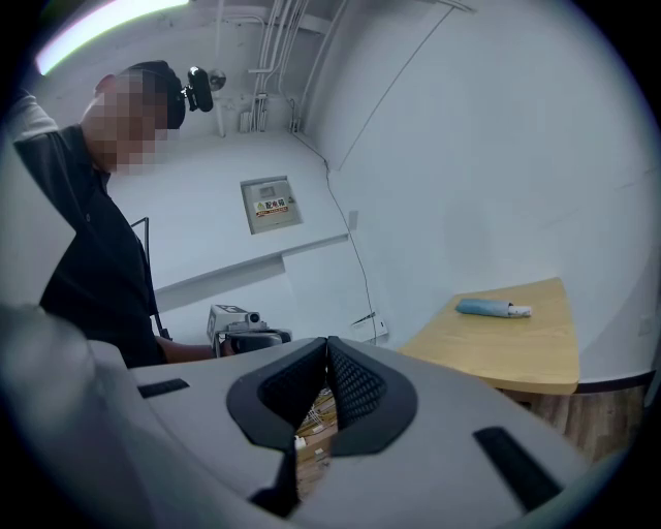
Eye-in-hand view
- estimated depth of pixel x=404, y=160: 90 cm
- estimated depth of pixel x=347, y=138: 125 cm
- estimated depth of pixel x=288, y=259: 134 cm
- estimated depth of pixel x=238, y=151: 134 cm
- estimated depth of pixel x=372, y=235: 138 cm
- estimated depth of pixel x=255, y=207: 134 cm
